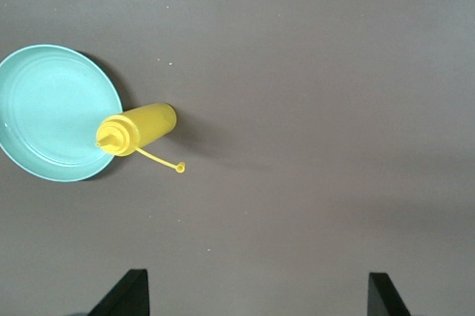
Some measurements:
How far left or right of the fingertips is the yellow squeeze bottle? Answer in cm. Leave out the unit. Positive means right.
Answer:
-16.5
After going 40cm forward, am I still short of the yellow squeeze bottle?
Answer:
No.
